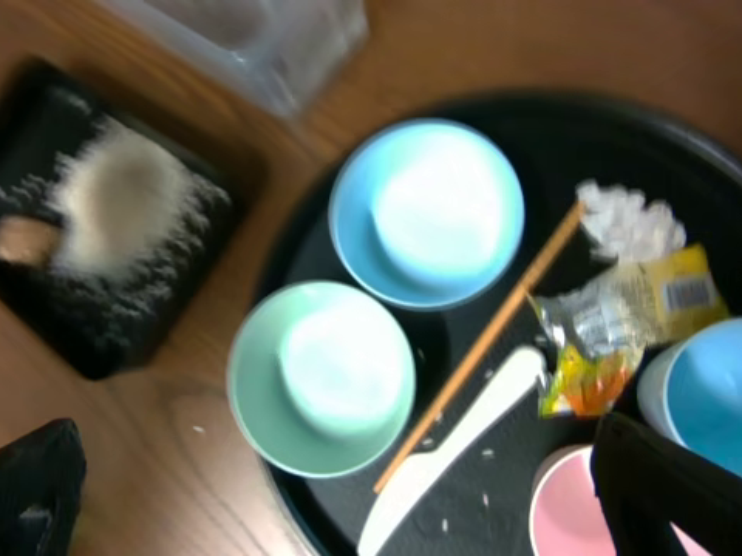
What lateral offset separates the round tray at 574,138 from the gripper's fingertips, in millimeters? 163 millimetres right.
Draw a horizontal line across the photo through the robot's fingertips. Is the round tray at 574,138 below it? No.
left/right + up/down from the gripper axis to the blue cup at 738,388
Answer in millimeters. 199 millimetres right and 82 millimetres down.
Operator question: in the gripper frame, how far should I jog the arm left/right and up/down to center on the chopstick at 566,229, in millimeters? 153 millimetres right and 40 millimetres down.
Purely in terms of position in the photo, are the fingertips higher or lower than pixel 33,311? Lower.
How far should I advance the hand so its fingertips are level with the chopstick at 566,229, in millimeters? 250 millimetres.
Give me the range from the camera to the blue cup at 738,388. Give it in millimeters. 247 millimetres.
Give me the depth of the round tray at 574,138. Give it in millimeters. 347 millimetres.
